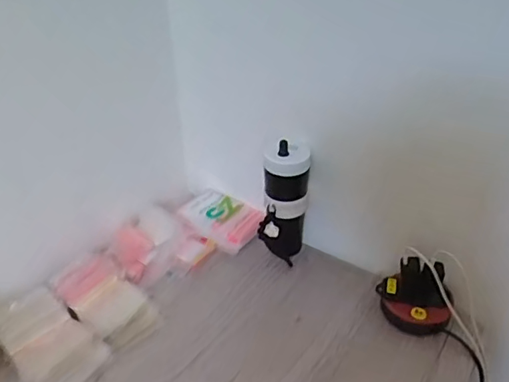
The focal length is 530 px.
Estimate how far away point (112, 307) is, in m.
0.89
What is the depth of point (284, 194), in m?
0.97
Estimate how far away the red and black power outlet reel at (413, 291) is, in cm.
89.6
